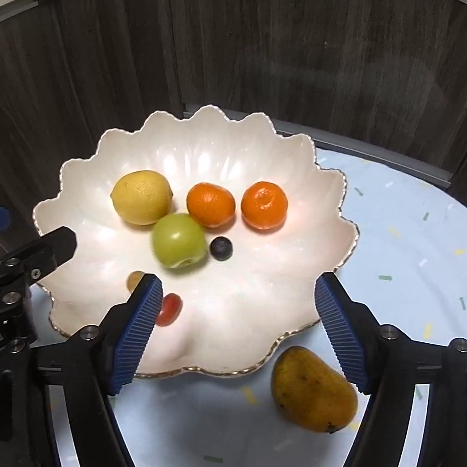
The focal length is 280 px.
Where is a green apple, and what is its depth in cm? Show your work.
Location: (178, 236)
Edge pixels: (171, 213), (184, 266)
Span in the image = √((184 − 171)² + (266 − 213)²) = 55 px
Physical span ≈ 4.5 cm
Depth = focal length × physical span / span in the image = 280 × 4.5 / 55 = 22.9 cm
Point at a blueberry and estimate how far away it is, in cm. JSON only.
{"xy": [220, 248], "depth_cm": 24.3}
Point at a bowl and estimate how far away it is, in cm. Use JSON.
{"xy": [245, 302], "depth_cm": 21.8}
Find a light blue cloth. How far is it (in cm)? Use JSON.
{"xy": [429, 268], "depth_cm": 23.5}
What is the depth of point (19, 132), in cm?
52.3
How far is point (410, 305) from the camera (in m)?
0.212
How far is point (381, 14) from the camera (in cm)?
29.0
